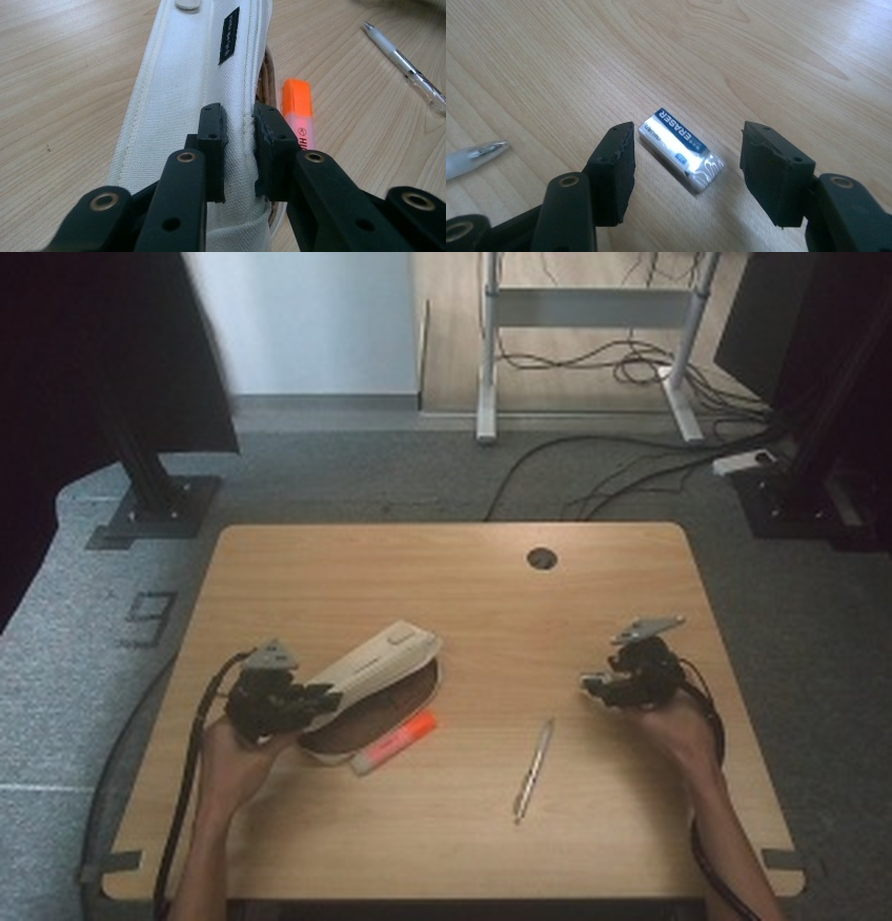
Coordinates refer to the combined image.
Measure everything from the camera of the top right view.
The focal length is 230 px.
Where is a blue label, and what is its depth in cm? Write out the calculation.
Pixel: (684, 134)
Edges: (656, 111), (701, 151)
Size in the image = sqrt((701 - 656)^2 + (151 - 111)^2) = 60 px
True size: about 3.0 cm
Depth = focal length * true size / size in the image = 230 * 3.0 / 60 = 11.5 cm
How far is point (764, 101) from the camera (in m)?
0.133
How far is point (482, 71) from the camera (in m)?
0.139
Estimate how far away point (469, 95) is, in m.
0.133
